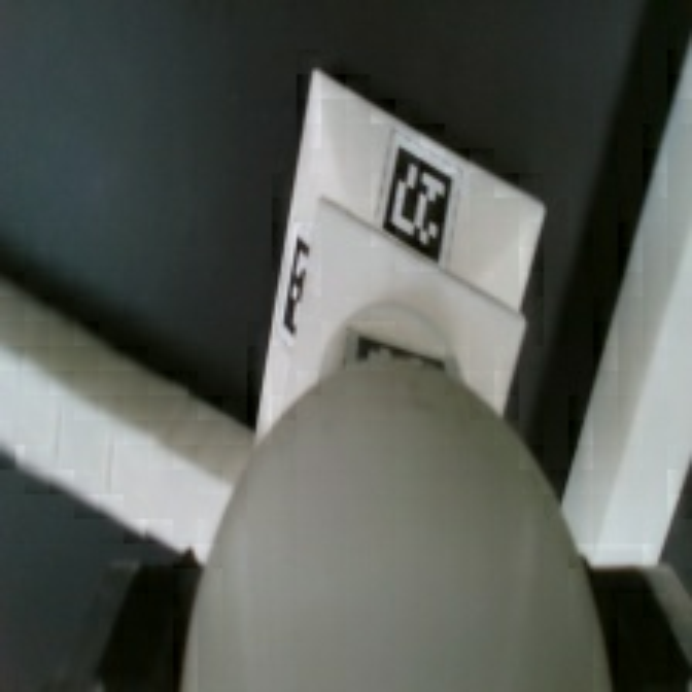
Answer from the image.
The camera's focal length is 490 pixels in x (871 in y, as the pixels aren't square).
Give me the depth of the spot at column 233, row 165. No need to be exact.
189 mm
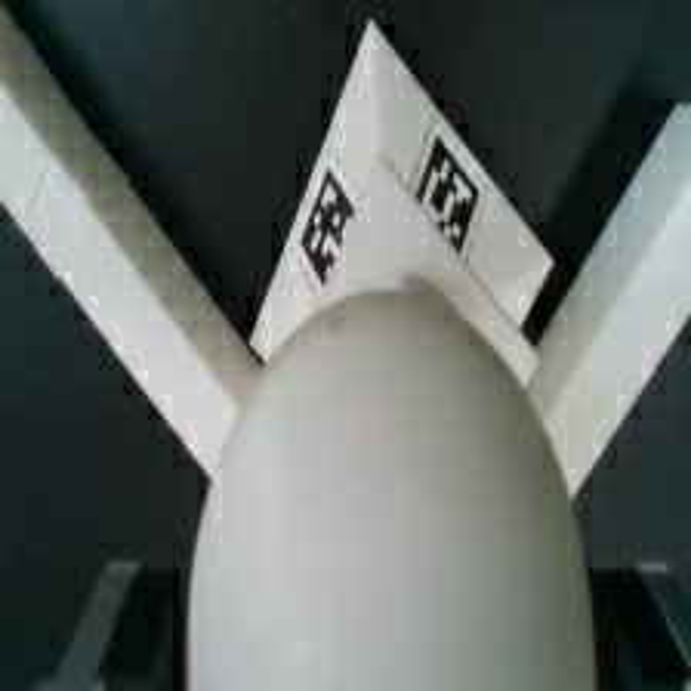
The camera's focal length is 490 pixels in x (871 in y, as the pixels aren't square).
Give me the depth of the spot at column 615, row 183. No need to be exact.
188 mm
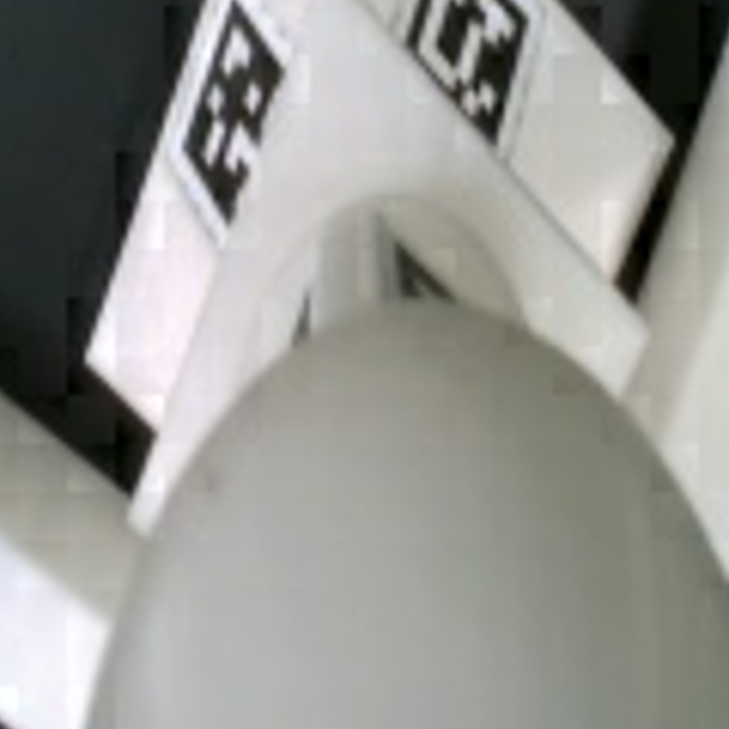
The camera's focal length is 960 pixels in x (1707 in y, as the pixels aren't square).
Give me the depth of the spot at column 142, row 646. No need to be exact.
74 mm
